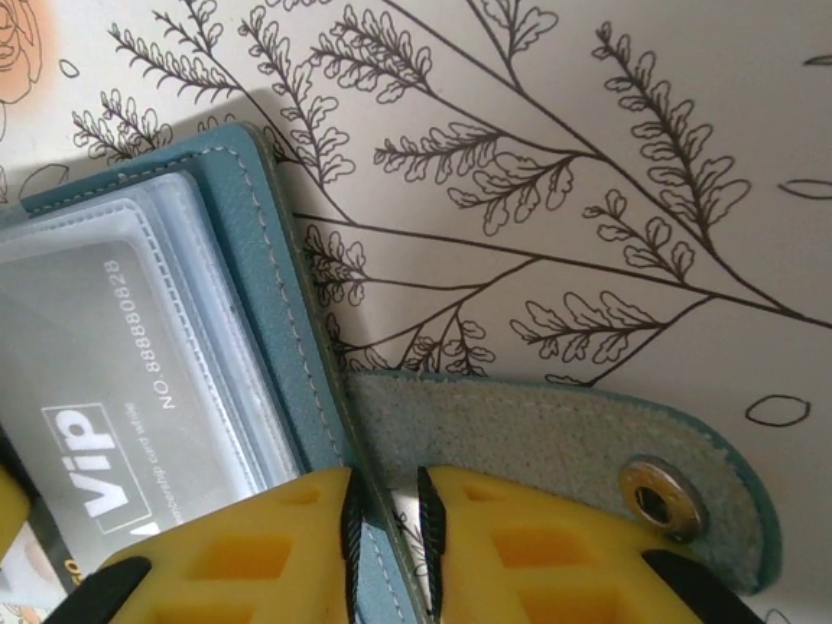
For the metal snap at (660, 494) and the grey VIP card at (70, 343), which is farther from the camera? The grey VIP card, I'd say.
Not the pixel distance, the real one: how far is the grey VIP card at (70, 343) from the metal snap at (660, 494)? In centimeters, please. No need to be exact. roughly 10 cm
